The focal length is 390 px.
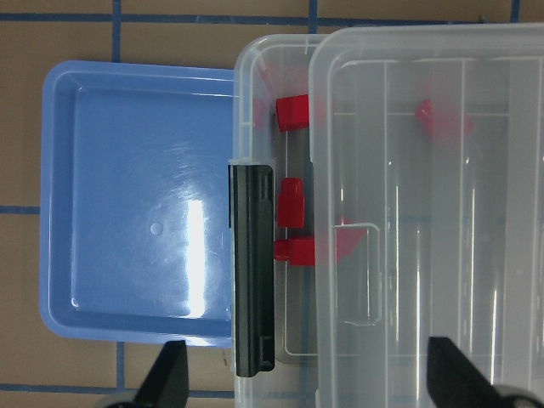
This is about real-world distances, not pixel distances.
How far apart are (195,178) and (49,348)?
11.43 inches

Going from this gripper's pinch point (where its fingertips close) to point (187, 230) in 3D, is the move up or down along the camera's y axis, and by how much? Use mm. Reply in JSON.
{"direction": "up", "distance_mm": 26}

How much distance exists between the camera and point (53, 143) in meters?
0.455

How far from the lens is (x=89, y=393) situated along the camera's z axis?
1.667ft

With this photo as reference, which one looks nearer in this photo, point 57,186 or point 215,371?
point 57,186

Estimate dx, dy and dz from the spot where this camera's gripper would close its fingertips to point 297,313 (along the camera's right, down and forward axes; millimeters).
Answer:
(16, 76, 329)

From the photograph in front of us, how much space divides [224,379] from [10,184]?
362 millimetres

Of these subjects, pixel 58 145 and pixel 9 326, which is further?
pixel 9 326

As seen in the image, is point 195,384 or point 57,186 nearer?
point 57,186

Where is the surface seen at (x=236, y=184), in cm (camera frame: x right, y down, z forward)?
(-2.9, -1.6, 30.6)

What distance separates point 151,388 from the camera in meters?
0.113

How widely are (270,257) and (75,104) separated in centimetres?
32.5

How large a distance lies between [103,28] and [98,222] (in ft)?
0.766

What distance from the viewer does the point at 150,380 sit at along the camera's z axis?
11.7 cm

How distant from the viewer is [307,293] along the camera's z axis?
0.488 metres

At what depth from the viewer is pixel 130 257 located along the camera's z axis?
0.489 metres

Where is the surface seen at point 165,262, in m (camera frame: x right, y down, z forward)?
(-0.135, 0.070, 0.489)

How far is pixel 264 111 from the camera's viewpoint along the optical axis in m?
0.378

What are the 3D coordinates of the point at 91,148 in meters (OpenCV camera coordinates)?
(-0.222, -0.070, 0.479)

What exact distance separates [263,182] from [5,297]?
0.405 m

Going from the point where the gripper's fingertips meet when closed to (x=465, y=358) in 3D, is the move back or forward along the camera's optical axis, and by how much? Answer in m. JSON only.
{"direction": "back", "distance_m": 0.033}

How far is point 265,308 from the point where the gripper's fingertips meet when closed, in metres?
0.164

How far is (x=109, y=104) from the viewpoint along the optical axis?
1.558 feet

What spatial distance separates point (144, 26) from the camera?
1.542 ft

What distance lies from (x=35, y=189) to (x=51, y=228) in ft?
0.203
